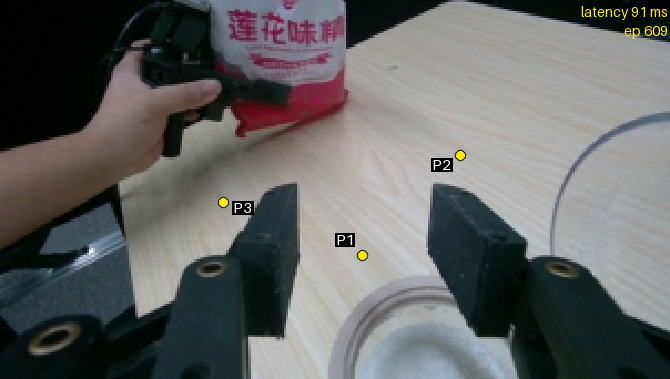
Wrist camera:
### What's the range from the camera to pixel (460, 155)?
About 324 mm

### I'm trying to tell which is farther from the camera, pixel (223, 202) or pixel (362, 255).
Pixel (223, 202)

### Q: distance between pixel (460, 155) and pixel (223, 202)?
About 238 mm

